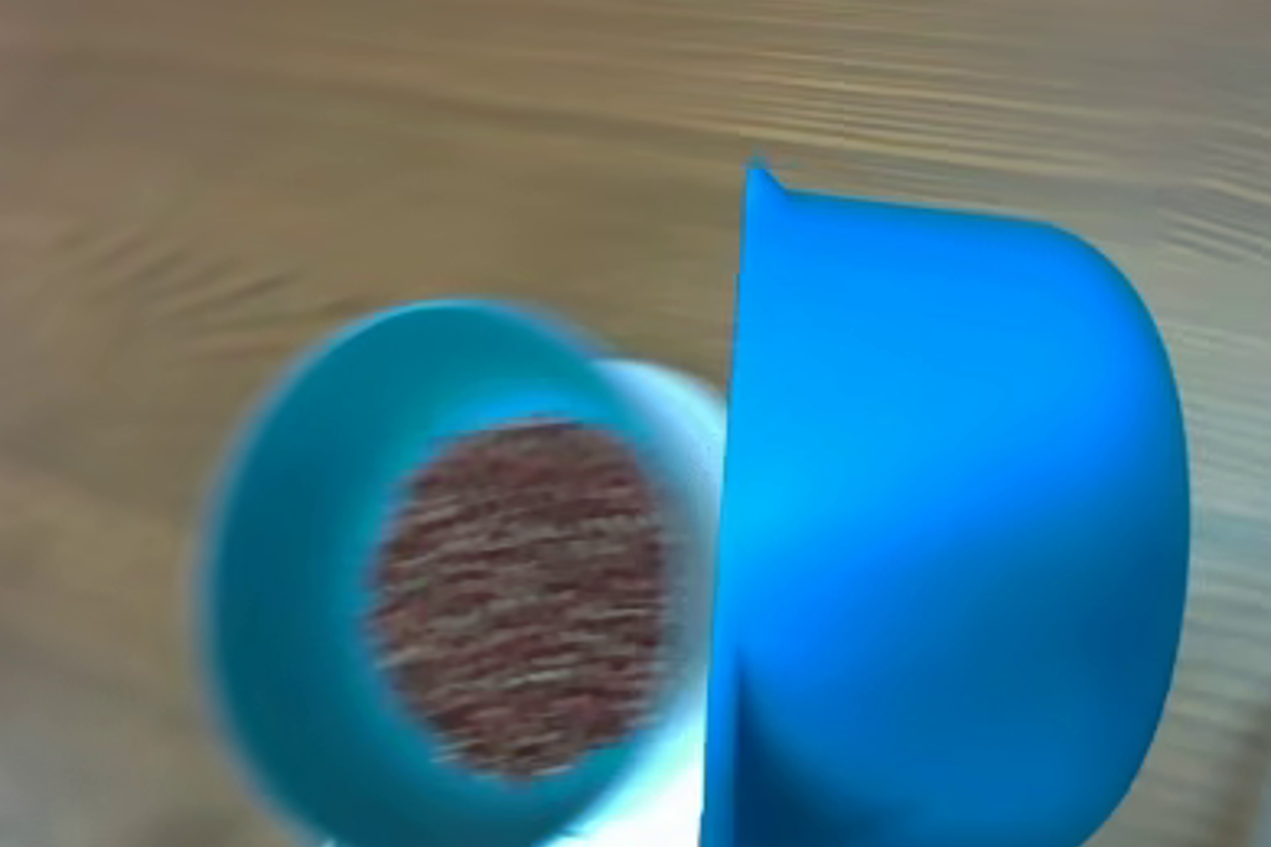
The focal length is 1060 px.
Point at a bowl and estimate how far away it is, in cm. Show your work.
Location: (461, 366)
Endpoints: (226, 728), (673, 440)
Size in pixels = sqrt((673 - 226)^2 + (728 - 440)^2) = 532 px
True size ≈ 16.5 cm
Depth = focal length * true size / size in pixels = 1060 * 16.5 / 532 = 32.9 cm
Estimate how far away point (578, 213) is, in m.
0.415
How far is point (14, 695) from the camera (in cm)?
48.9
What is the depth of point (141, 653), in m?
0.466
